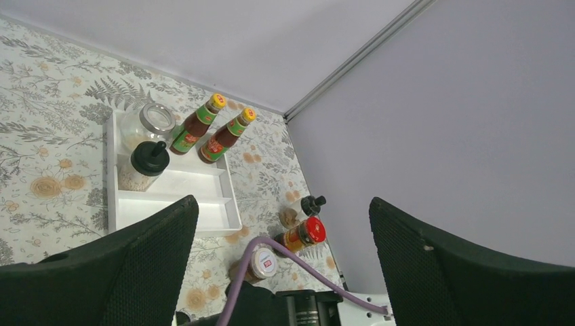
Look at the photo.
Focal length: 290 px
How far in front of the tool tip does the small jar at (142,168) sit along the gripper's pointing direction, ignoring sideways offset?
0.240 metres.

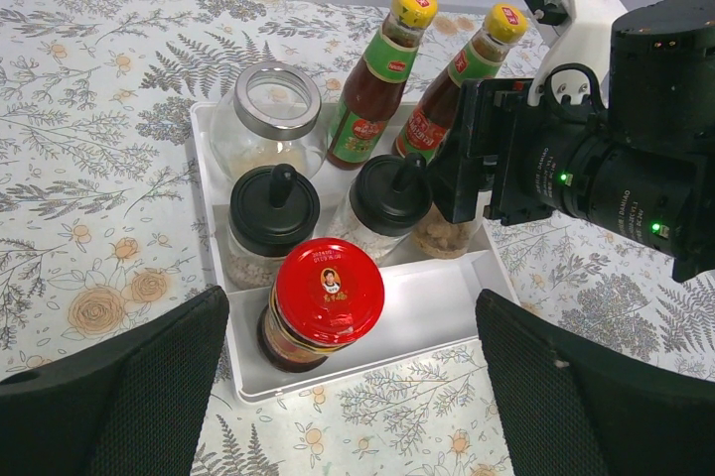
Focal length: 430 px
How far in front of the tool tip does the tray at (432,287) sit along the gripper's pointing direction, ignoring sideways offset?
0.162 metres.

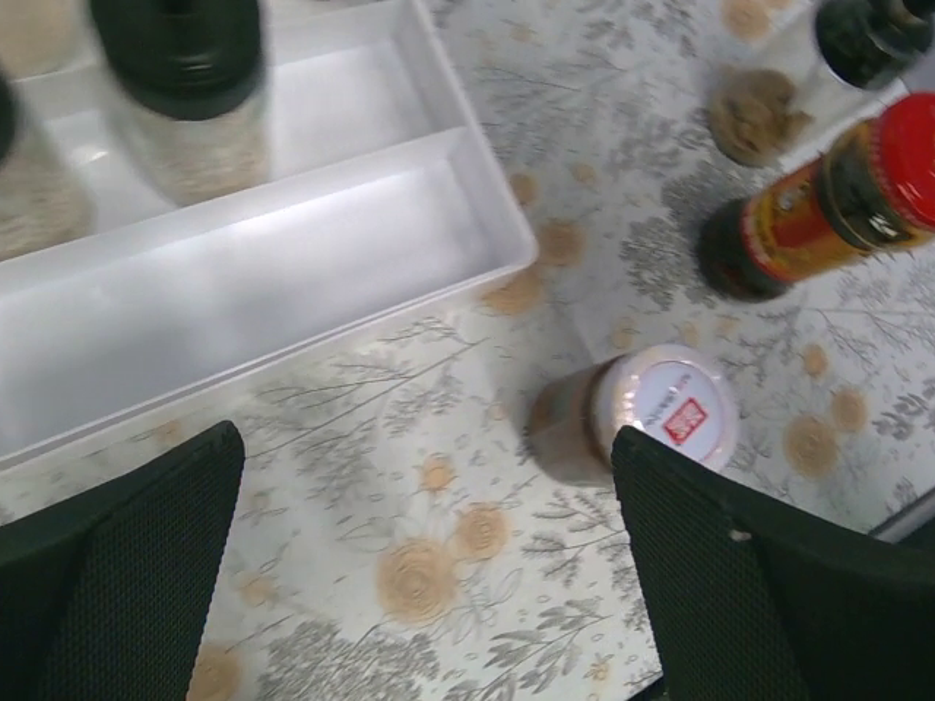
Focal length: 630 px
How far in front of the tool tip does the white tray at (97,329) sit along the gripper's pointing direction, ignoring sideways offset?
0.122 metres.

